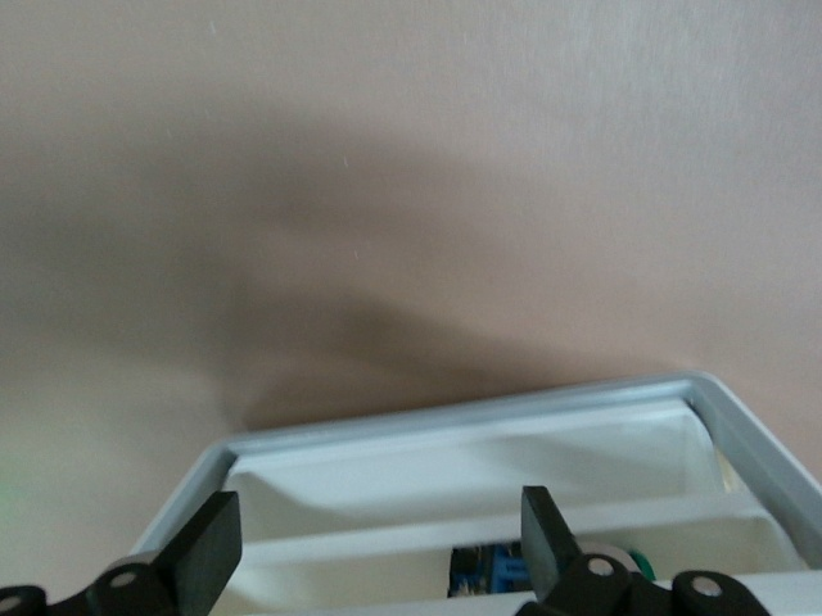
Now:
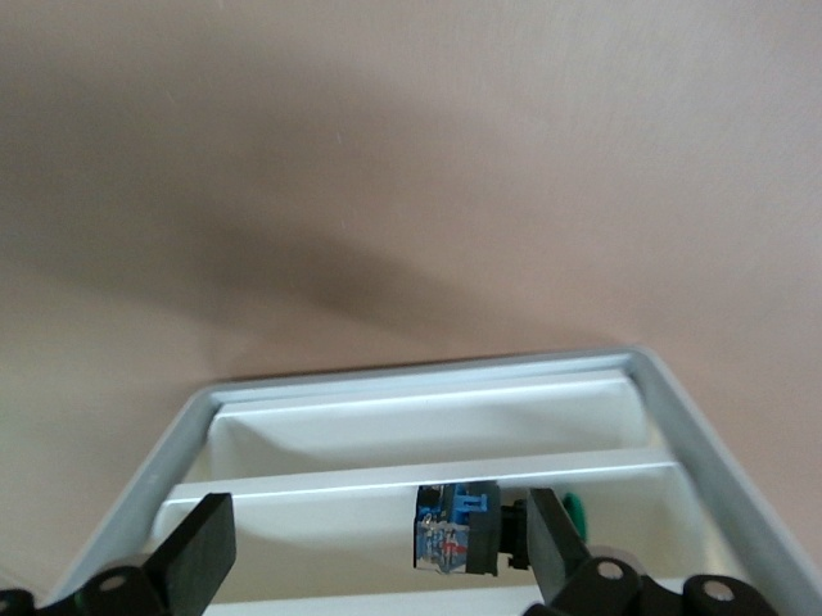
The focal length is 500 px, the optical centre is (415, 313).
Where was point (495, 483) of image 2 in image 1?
hidden
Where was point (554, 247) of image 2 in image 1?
[590, 264]
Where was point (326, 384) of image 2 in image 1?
[348, 430]
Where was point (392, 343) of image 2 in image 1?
[417, 382]
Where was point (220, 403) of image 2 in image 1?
[235, 456]
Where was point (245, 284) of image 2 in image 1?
[257, 326]
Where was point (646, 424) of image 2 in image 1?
[718, 462]
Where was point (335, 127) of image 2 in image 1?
[341, 151]
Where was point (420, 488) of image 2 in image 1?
[454, 550]
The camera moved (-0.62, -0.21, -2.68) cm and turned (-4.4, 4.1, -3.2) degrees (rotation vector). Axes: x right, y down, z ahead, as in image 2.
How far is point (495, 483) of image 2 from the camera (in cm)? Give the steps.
Same point in image 1: hidden, so can't triangulate
Depth ≈ 23.4 cm
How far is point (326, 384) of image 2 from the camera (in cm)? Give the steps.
Same point in image 1: (348, 430)
Lens distortion: small
Corrected for the turn = (348, 430) rotated by (4.4, -4.1, 3.2) degrees = (307, 386)
Shift in x = 307 - 326 = -19 px
Pixels from centre = 307 - 415 = -108 px
Depth = (focal length * move right - pixels from centre * move ahead) / shift = (500 * (-0.62) - (-108) * (-2.68)) / (-19) = (-310 - 289.44) / (-19) = -599.44 / (-19) = 31.5 cm
